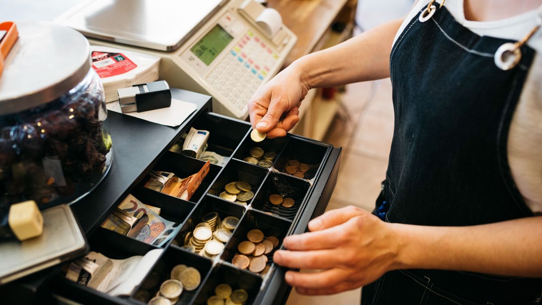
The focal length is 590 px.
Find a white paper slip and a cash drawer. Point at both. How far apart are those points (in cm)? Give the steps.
White paper slip: at (162, 113), depth ~ 89.2 cm
Cash drawer: at (212, 202), depth ~ 79.4 cm
Difference in the image plane ~ 15.2 cm
Depth difference = 89.2 - 79.4 = 9.8 cm
Distance = sqrt(difference in the image plane**2 + depth difference**2) = sqrt(15.2**2 + 9.8**2) = 18.1 cm
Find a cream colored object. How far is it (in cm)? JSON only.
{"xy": [25, 220], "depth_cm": 64.5}
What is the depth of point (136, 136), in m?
0.850
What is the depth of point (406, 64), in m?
0.804
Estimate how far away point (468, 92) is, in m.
0.716
